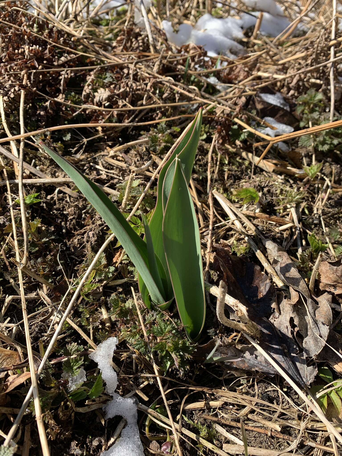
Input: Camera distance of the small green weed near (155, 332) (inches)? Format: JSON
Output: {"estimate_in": 10.0}
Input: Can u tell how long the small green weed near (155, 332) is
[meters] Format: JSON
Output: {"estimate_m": 0.060}
